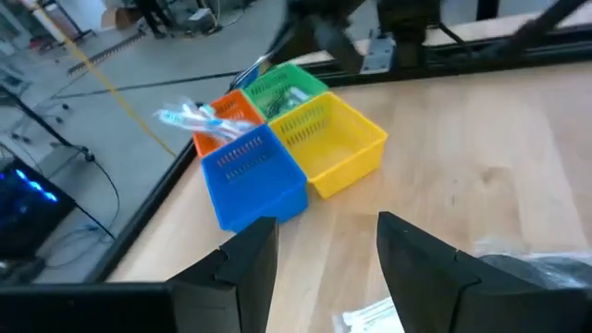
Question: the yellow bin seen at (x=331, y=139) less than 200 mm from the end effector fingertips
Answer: No

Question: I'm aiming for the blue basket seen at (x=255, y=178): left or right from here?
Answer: Left

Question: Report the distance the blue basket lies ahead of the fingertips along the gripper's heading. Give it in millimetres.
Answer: 329 mm

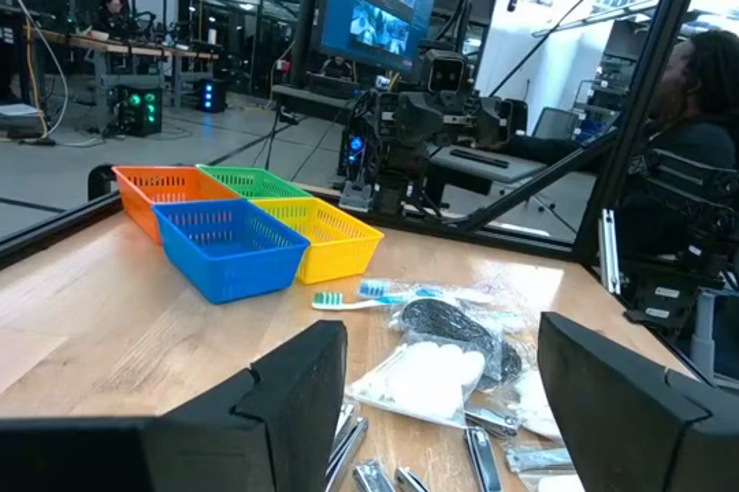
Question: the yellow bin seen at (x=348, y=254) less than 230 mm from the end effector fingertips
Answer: No

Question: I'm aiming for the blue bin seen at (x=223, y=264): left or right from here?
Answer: Left

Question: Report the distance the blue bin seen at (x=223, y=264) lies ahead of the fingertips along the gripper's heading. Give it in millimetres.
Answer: 283 mm

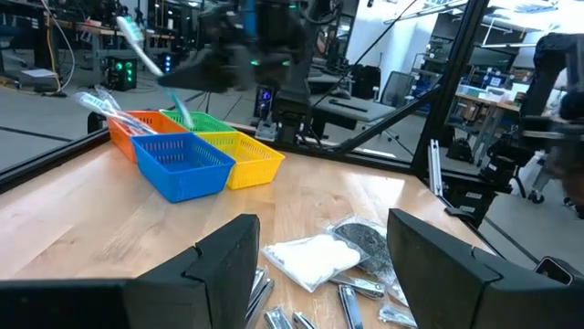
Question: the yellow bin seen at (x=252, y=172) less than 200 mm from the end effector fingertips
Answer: No

